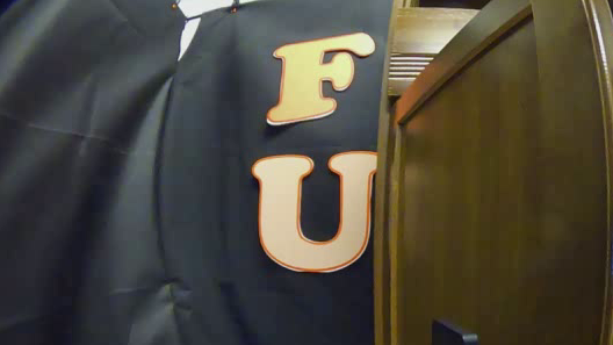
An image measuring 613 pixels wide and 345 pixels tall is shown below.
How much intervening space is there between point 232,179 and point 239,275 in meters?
0.282

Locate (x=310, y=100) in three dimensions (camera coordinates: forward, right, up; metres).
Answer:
(0.952, 0.000, 0.210)

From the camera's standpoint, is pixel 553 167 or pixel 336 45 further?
pixel 336 45

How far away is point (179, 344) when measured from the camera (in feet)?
2.744

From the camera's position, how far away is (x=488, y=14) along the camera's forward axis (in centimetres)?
21.3

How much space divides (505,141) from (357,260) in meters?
0.690

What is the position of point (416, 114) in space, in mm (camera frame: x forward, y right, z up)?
(346, 100, 66)

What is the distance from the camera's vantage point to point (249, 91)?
1.036 metres

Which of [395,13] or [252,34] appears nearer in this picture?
[395,13]

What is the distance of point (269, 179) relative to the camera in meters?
0.929

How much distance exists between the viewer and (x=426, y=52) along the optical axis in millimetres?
382

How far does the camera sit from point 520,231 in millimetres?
153

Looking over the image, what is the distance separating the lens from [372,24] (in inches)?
39.75

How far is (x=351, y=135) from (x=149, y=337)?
735 millimetres

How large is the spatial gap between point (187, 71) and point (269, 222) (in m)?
0.628

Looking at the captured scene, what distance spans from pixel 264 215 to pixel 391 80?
60.7 centimetres

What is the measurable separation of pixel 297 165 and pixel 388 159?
55.0cm

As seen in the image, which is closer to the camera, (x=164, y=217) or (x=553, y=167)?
(x=553, y=167)

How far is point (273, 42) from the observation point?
1076 mm

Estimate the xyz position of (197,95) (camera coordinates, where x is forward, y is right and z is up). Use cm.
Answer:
(107.4, -33.8, 27.3)

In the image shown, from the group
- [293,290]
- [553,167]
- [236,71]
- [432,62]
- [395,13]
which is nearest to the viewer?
[553,167]

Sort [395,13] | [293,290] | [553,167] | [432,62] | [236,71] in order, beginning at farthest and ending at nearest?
1. [236,71]
2. [293,290]
3. [395,13]
4. [432,62]
5. [553,167]

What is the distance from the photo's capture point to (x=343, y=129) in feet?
2.952
